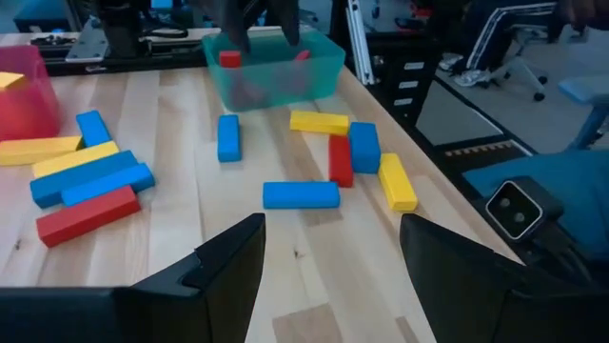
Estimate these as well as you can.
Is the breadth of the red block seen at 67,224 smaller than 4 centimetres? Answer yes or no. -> Yes.
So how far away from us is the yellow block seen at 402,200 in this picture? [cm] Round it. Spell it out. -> Thirty-one centimetres.
